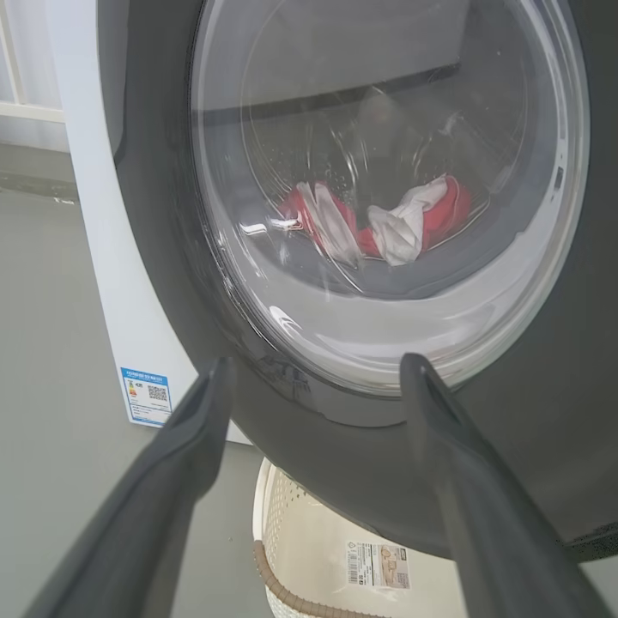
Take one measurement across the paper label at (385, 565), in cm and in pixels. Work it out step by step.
Physical size ≈ 7.7 cm
Edges: (347, 563), (407, 567)
Size in pixels = √((407 − 347)² + (567 − 563)²) = 60 px
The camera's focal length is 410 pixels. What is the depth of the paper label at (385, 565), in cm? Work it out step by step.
Distance = focal length × physical size / size in pixels = 410 × 7.7 / 60 = 52.6 cm
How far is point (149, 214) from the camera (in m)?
0.392
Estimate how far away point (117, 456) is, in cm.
61.2
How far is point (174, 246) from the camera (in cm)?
39.1
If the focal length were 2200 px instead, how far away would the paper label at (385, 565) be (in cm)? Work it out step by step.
Distance = focal length × physical size / size in pixels = 2200 × 7.7 / 60 = 282.3 cm
